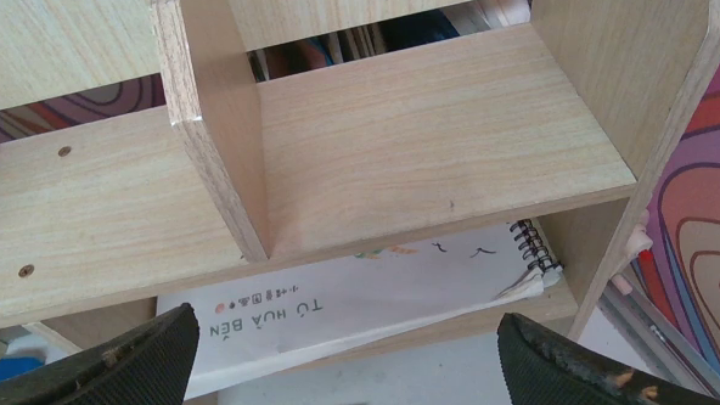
- Sideways move to line up with the bookshelf at column 427, row 127, please.
- 1.7 in right
- Please estimate how far the bookshelf at column 427, row 127 lies ahead of the gripper tips along its pointing axis.
- about 5.9 in
